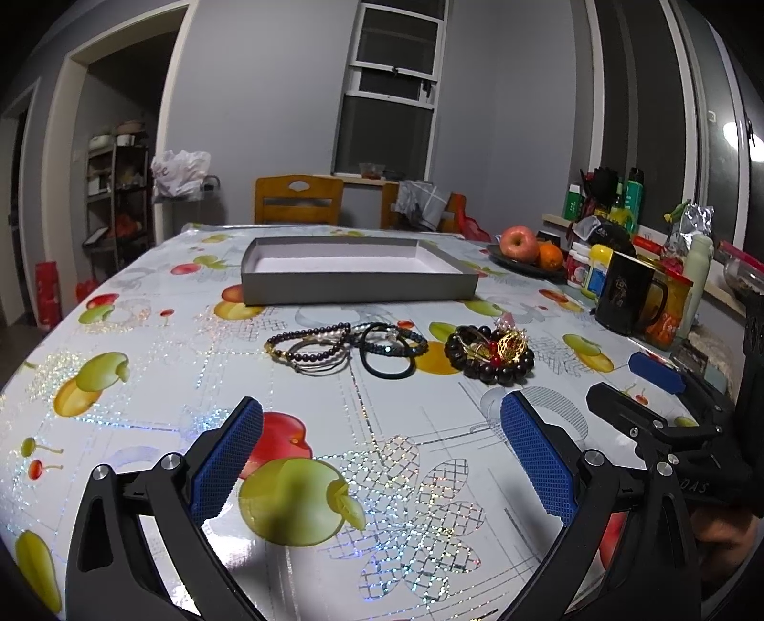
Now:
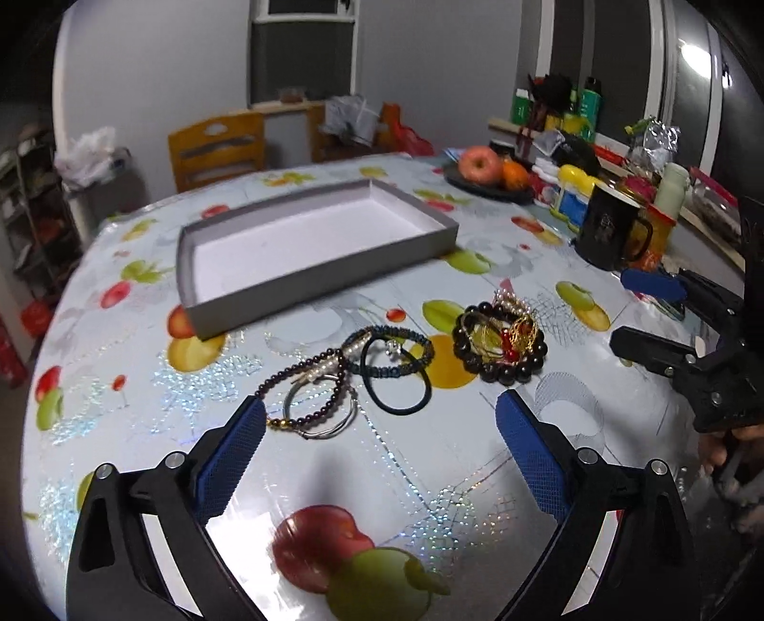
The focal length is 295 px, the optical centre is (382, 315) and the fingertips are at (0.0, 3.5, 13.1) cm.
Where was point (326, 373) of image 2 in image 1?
[332, 338]
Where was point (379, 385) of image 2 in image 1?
[372, 357]
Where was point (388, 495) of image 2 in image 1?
[345, 425]
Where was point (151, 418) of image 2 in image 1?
[182, 336]
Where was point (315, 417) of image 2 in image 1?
[310, 360]
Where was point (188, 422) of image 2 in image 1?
[211, 343]
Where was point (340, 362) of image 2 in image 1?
[345, 334]
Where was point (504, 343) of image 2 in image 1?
[491, 351]
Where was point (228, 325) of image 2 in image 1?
[270, 300]
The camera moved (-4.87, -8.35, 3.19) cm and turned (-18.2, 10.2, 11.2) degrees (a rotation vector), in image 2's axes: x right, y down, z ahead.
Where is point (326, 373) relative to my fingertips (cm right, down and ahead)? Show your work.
Same point in image 1: (332, 338)
Lens distortion: small
Without the rotation = (332, 338) rotated by (18.2, -10.2, -11.2) degrees = (270, 258)
Shift in y = 258 − 373 = -115 px
Pixels from centre = 258 − 315 = -57 px
Depth = (focal length × move down − pixels from centre × move ahead) ÷ shift = (295 × (-8.35) − (-57) × 3.19) ÷ (-115) = (-2463.25 − (-181.83)) ÷ (-115) = -2281.42 ÷ (-115) = 19.8 cm
Right of the camera ≈ -3.9 cm
Down from the camera ≈ 4.0 cm
From the fingertips = (right, down, depth) − fingertips = (-3.9, 4.0, 19.8) − (0.0, 3.5, 13.1) = (-3.9, 0.5, 6.7) cm
Is that point where the fingertips would close? no
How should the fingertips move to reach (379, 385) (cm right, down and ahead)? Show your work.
Same point in image 1: (372, 357)
Lens distortion: small
Without the rotation = (372, 357) rotated by (18.2, -10.2, -11.2) degrees = (318, 269)
Shift in y = 269 − 385 = -116 px
Pixels from centre = 269 − 315 = -46 px
Depth = (focal length × move down − pixels from centre × move ahead) ÷ shift = (295 × (-8.35) − (-46) × 3.19) ÷ (-116) = (-2463.25 − (-146.74)) ÷ (-116) = -2316.51 ÷ (-116) = 20.0 cm
Right of the camera = (x − centre x) × depth ÷ focal length = (379 − 382) × 20.0 ÷ 295 = -0.2 cm
Down from the camera = (y − centre y) × depth ÷ focal length = (385 − 315) × 20.0 ÷ 295 = 4.7 cm
From the fingertips = (right, down, depth) − fingertips = (-0.2, 4.7, 20.0) − (0.0, 3.5, 13.1) = (-0.2, 1.2, 6.9) cm
Is that point where the fingertips would close? no
